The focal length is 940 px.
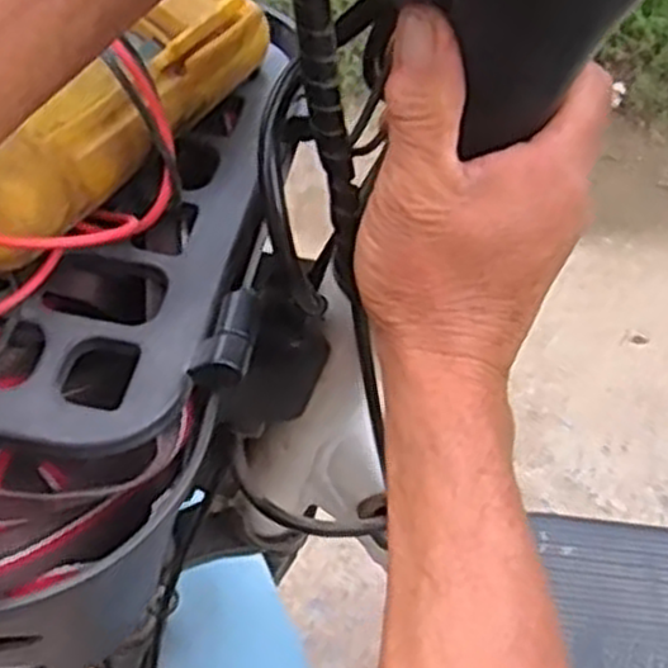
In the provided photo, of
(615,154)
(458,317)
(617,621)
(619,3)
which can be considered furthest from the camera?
(615,154)

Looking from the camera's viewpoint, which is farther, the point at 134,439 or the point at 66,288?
the point at 66,288

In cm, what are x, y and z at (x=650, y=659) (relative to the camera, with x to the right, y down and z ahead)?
(22.3, 22.9, 65.8)

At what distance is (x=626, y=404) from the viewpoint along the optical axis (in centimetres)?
132.5

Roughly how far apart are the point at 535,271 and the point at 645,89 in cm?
184.1

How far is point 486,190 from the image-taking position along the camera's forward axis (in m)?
0.31

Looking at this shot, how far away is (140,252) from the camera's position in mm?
376

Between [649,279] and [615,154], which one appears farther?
[615,154]

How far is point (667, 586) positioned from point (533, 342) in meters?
0.71

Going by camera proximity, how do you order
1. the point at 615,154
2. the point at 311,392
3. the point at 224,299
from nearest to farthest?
1. the point at 224,299
2. the point at 311,392
3. the point at 615,154

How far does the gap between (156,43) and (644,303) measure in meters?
1.28

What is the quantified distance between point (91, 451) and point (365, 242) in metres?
0.12

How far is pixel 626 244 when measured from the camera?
5.456 feet

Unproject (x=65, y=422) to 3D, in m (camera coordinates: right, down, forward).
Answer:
(-0.090, 0.030, 0.325)

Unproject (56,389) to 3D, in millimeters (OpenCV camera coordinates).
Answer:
(-95, 19, 333)

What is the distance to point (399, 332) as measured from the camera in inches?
12.79

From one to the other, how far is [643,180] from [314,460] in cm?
155.5

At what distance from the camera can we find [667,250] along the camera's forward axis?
64.90 inches

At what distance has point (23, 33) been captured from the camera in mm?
272

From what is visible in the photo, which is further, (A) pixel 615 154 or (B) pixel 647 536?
(A) pixel 615 154

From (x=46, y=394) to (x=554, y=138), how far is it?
0.19 m

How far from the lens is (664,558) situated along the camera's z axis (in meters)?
0.71

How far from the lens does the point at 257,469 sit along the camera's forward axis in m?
0.51
